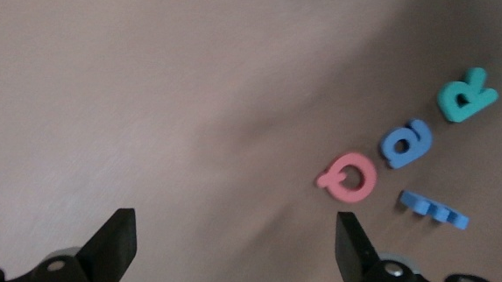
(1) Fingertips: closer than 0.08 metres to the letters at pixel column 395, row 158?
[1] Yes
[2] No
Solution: 2
